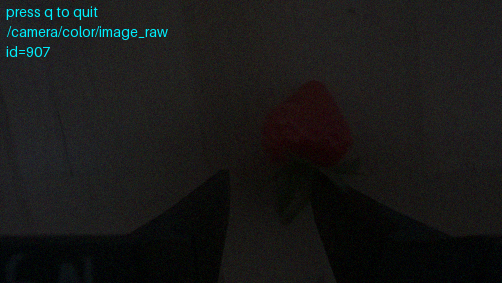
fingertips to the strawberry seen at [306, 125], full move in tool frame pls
right: 1 cm, then up: 3 cm, then back: 1 cm
